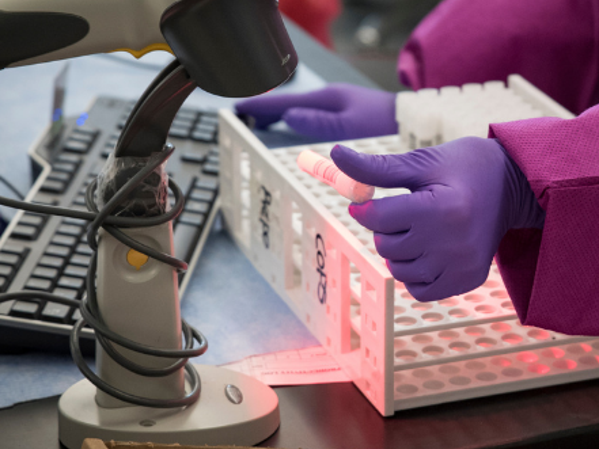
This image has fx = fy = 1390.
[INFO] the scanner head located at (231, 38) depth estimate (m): 0.66
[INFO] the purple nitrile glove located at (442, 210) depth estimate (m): 0.76
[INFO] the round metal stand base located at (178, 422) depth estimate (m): 0.74
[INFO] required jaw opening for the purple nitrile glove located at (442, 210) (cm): 11
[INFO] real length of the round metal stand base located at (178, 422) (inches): 5
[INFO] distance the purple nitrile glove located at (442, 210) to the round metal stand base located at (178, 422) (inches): 7
